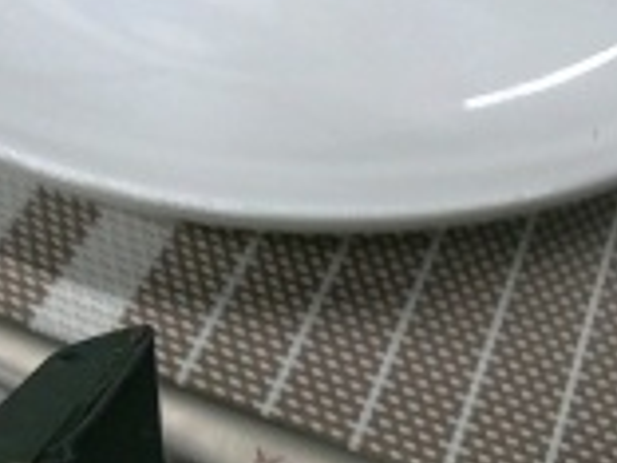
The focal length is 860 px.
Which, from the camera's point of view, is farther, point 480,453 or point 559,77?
point 559,77

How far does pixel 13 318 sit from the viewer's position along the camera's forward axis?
0.124 metres

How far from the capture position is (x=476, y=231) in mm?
133

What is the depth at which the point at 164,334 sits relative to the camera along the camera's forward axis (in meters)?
0.123

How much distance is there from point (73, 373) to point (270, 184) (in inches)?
1.76

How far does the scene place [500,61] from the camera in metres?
0.147

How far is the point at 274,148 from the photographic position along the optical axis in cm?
13.0

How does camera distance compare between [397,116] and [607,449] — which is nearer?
[607,449]

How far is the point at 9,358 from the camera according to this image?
0.384 ft

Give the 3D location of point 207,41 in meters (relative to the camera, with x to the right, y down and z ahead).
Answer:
(-0.016, -0.031, 0.149)

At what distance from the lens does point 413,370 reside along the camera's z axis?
0.119 meters

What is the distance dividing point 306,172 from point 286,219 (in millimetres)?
14

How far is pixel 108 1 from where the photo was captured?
6.12 inches

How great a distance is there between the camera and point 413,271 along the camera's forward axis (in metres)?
0.129

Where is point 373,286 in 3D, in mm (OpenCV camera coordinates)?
(10, 8, 127)

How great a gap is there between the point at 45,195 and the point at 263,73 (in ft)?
0.130

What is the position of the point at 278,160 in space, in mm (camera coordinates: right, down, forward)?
(-4, -10, 126)

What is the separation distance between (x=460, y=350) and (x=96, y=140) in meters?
0.059

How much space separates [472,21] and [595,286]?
0.176ft
